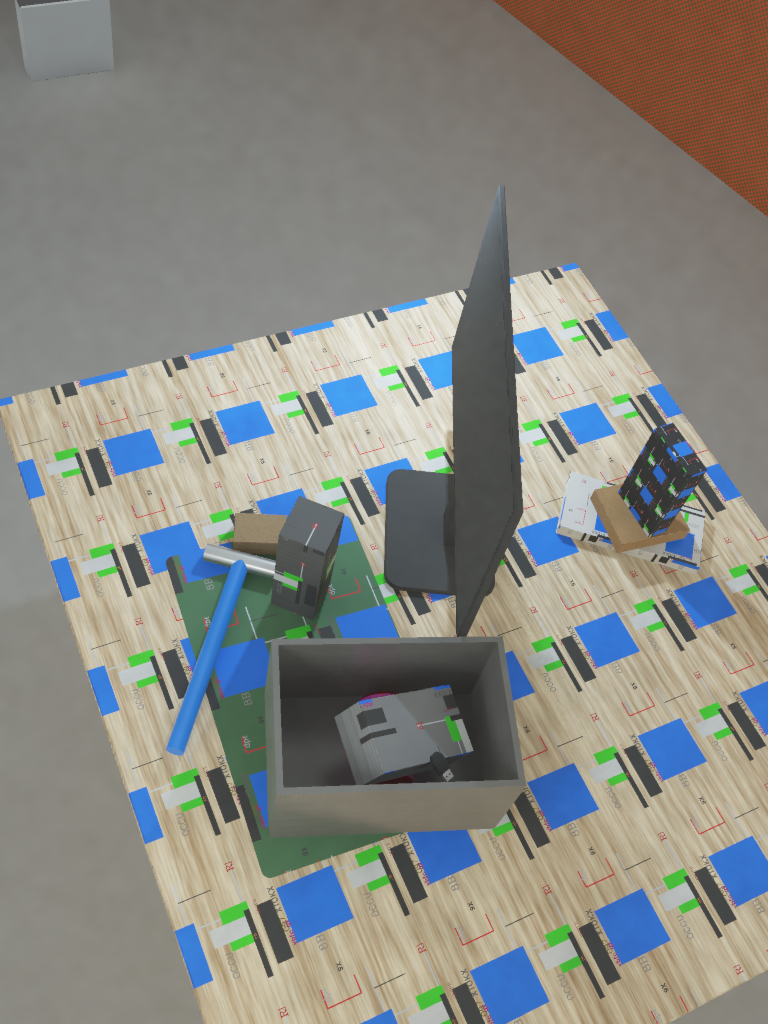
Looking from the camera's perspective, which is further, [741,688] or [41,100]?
[41,100]

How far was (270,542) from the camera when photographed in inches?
62.92

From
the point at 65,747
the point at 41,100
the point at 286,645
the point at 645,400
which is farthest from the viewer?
the point at 41,100

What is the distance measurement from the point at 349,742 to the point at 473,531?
0.31 m

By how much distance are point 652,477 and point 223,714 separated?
0.72m

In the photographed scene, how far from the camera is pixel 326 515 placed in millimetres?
1449

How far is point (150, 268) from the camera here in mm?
3120

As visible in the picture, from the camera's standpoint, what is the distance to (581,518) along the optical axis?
171.8cm

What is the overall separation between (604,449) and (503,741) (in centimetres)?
64.4

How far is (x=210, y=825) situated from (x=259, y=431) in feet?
2.10

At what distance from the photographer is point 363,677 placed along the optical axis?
146.5cm

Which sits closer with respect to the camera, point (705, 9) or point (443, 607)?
point (443, 607)

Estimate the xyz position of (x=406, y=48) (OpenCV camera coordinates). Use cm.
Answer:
(8.1, -165.9, 388.0)

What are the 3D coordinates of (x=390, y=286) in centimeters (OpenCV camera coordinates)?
(1.9, -67.0, 321.9)

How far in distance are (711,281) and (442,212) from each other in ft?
2.89

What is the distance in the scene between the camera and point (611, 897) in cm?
141.8

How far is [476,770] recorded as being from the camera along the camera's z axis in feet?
4.87

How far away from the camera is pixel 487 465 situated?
1339 mm

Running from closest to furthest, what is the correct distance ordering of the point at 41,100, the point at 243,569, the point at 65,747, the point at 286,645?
the point at 286,645, the point at 243,569, the point at 65,747, the point at 41,100

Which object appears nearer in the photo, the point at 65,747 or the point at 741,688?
the point at 741,688

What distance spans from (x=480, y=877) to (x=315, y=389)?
0.83 metres

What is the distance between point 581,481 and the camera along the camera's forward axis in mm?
1758

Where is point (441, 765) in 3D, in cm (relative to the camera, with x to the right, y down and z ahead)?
(7.2, 31.6, 135.2)
